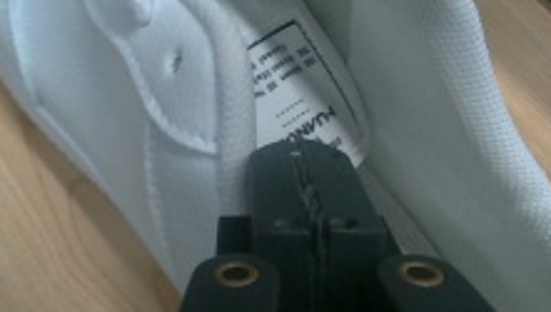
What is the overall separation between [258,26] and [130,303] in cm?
9.8

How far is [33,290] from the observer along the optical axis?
172 mm

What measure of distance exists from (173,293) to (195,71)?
3.23 inches

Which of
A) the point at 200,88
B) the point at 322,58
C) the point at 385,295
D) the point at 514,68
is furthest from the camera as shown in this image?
the point at 514,68

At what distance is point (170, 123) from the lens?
0.440ft

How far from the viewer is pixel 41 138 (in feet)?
0.610

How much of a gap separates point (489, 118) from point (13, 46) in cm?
14.1

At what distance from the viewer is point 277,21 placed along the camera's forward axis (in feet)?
0.548

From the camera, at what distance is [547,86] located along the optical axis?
0.228m

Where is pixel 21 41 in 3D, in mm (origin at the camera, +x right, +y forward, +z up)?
(-81, 168, 37)

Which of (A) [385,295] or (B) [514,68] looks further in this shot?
(B) [514,68]

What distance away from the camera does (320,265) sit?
0.259 ft

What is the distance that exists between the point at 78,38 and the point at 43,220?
6.3cm

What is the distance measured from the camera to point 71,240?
0.178 metres

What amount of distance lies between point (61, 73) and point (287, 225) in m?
0.116

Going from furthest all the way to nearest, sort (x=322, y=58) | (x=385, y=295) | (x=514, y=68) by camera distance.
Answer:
(x=514, y=68) > (x=322, y=58) > (x=385, y=295)

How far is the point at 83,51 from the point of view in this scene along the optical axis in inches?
6.35

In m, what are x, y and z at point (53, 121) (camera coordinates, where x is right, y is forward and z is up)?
(-0.073, 0.174, 0.012)

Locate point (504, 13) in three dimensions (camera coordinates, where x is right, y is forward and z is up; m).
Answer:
(0.098, 0.236, 0.061)

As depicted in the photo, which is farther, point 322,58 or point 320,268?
point 322,58

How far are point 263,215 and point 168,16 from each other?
0.078m

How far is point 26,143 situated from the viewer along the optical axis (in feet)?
0.606
